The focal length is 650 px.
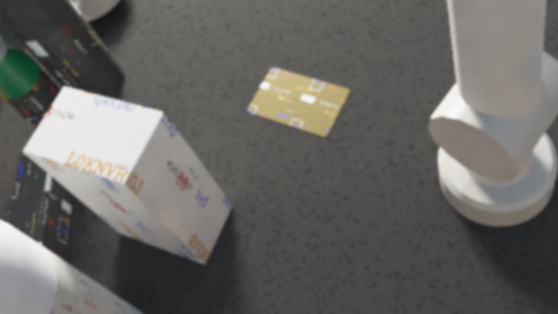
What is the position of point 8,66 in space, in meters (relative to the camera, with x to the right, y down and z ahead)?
(-0.245, -0.081, 0.576)

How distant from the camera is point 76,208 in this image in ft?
2.03

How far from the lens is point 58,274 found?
415 mm

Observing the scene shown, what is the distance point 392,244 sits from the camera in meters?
0.53

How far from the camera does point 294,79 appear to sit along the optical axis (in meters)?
0.63

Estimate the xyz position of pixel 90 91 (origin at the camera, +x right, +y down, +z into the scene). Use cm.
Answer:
(-19.2, -6.6, 64.9)

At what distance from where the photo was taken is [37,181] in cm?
59.5

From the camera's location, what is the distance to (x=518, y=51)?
352 mm

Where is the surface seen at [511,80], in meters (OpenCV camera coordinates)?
(0.134, -0.044, 0.374)

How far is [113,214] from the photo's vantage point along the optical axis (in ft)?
1.73

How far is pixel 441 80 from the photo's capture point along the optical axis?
0.59 metres

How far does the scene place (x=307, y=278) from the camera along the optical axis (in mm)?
531
